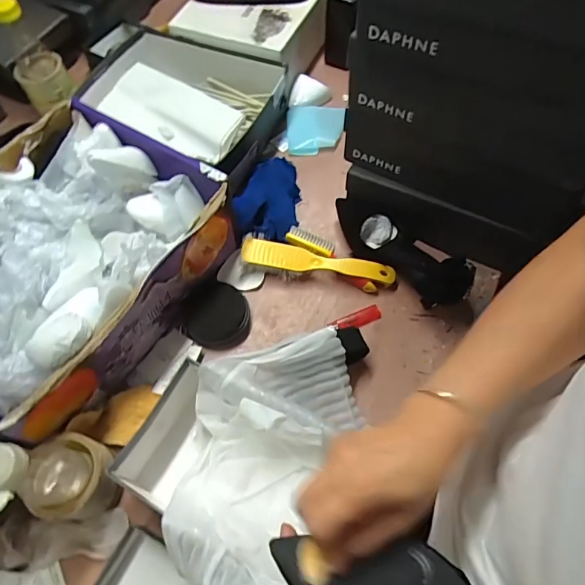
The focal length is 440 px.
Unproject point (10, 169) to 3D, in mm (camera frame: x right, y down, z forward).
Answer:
(-396, -171, 621)

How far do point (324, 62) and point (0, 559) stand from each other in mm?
933

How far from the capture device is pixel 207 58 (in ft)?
2.64

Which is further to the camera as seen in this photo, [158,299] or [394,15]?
[158,299]

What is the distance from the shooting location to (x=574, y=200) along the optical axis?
0.50 metres

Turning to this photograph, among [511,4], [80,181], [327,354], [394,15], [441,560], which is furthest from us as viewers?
[80,181]

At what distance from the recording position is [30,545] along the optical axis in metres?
0.50

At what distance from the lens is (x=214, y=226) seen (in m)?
0.60

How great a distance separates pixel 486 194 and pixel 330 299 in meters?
0.25

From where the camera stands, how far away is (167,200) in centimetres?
62.1

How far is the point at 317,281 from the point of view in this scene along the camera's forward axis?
2.233 ft

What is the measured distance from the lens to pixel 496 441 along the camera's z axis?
372 millimetres

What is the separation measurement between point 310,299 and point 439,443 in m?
0.39

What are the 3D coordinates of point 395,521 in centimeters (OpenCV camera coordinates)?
(6.7, 15.1, 28.6)

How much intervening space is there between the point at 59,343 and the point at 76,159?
1.001ft

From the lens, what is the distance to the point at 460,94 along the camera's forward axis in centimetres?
46.7

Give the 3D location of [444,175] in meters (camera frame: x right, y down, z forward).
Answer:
(0.193, -0.149, 0.579)

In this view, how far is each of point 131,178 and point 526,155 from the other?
496 mm

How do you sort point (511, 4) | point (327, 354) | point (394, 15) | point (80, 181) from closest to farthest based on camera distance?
point (511, 4), point (394, 15), point (327, 354), point (80, 181)

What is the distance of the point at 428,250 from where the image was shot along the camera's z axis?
636 millimetres

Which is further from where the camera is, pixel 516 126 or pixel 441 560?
pixel 516 126

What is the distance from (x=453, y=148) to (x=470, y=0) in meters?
0.17
